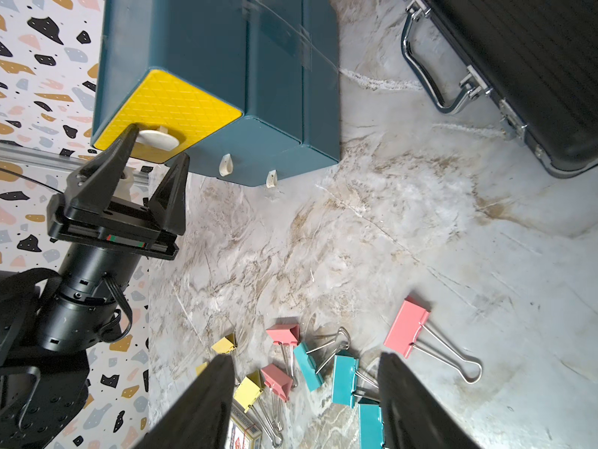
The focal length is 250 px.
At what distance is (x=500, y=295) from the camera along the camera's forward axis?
207mm

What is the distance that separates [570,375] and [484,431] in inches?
3.10

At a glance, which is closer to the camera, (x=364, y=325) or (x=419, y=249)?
(x=419, y=249)

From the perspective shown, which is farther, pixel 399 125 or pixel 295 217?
pixel 295 217

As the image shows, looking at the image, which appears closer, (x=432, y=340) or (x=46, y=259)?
(x=432, y=340)

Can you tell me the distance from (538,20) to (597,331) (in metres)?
0.201

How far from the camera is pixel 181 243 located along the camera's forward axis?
62.8 centimetres

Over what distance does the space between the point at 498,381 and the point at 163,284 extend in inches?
27.69

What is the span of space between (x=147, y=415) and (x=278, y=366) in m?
0.618

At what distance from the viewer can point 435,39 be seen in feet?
0.848

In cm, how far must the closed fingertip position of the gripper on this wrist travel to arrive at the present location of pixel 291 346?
28.6

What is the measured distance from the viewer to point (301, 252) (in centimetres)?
36.2

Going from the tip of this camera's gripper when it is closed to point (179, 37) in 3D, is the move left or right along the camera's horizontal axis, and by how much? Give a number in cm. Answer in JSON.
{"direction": "left", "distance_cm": 8.6}

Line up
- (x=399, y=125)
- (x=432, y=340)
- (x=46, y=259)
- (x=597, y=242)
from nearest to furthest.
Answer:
(x=597, y=242) < (x=432, y=340) < (x=399, y=125) < (x=46, y=259)

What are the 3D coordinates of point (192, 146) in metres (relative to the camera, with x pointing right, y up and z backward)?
(-0.110, 0.076, -0.263)

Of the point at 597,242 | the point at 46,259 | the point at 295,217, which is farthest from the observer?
the point at 46,259

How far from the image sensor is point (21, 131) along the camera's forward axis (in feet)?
2.003

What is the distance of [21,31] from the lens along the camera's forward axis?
41.6 cm

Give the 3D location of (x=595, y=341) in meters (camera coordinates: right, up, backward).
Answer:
(0.209, -0.077, -0.170)

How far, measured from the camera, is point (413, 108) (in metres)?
0.270

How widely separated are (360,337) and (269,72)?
0.280 metres

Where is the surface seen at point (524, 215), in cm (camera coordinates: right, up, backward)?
(18.6, 0.7, -20.1)

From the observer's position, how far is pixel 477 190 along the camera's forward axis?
0.224 meters

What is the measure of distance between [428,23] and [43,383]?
49.5 cm

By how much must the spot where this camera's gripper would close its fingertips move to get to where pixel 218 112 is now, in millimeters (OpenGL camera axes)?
(-70, 136, -114)

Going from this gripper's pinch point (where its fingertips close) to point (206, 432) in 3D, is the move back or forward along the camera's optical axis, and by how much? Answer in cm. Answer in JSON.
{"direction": "back", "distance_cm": 2.0}

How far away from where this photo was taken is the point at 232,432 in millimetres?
404
